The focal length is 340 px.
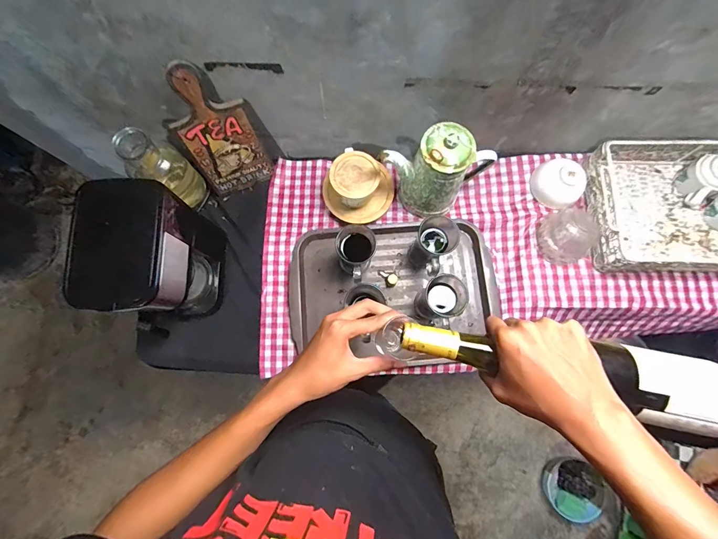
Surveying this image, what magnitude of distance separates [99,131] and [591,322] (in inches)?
46.03

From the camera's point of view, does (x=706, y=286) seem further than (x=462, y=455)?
No

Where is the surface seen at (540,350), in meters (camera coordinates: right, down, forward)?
(0.163, 0.072, 0.303)

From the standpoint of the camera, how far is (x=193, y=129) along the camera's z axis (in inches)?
25.04

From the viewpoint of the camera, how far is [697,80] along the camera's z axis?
57.3 centimetres

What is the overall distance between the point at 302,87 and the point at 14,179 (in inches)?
89.08

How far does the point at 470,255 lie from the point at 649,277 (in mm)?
368

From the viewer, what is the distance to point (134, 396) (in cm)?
139.1

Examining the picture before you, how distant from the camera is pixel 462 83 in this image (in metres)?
0.589

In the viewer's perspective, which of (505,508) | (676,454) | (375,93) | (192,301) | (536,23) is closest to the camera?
(536,23)

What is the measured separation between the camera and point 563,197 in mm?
740

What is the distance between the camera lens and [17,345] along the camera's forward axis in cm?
143.9

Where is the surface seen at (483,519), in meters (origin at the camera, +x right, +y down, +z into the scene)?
(0.481, 0.967, 1.314)

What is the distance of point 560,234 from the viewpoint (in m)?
0.677

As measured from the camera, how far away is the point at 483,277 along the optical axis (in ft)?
2.463

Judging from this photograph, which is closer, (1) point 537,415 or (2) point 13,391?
(1) point 537,415

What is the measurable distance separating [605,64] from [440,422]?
1261 millimetres

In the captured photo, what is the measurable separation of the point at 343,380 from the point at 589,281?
616 mm

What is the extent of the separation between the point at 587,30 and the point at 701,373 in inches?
18.33

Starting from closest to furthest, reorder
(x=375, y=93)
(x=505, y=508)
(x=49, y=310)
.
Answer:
(x=375, y=93), (x=505, y=508), (x=49, y=310)

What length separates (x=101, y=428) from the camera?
1.377 metres

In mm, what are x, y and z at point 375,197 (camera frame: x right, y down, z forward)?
(37, -161, 755)

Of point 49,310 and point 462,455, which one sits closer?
point 462,455
